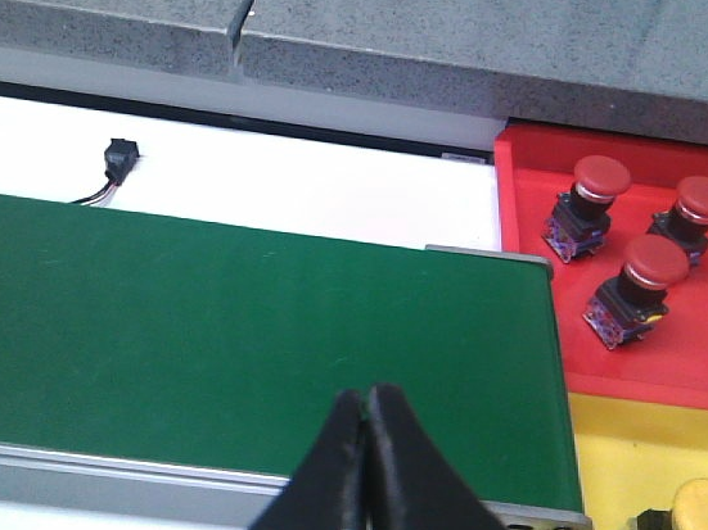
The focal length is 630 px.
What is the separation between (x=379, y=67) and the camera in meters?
0.48

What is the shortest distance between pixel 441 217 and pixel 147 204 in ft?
0.74

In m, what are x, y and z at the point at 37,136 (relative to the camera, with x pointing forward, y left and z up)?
(0.516, 0.254, 0.103)

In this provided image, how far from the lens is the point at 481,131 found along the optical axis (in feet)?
1.73

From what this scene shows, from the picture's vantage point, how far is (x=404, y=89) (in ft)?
1.60

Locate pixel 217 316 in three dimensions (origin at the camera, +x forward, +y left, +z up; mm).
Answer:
(335, 72, -27)

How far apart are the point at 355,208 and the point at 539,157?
0.538 ft

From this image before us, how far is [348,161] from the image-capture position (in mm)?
532

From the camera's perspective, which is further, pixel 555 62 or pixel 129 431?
pixel 555 62

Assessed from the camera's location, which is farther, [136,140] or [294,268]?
[136,140]

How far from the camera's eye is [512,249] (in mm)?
436

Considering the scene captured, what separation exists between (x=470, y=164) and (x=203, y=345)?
0.31 metres

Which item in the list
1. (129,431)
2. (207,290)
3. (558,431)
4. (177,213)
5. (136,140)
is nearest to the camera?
(129,431)

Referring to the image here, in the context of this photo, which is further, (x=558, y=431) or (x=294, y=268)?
(x=294, y=268)

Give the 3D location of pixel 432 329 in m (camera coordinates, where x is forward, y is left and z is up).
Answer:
(0.342, -0.043, -0.035)

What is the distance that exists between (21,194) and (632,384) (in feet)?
1.44

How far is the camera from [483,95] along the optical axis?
1.591 ft

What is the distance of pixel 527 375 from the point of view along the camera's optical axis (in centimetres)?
32.9

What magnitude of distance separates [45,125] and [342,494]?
0.53 meters

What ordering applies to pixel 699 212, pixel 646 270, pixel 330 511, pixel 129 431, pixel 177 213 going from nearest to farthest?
pixel 330 511 → pixel 129 431 → pixel 646 270 → pixel 699 212 → pixel 177 213

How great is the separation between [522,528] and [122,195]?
361mm

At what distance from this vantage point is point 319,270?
361mm

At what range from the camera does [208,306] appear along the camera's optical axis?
0.34m
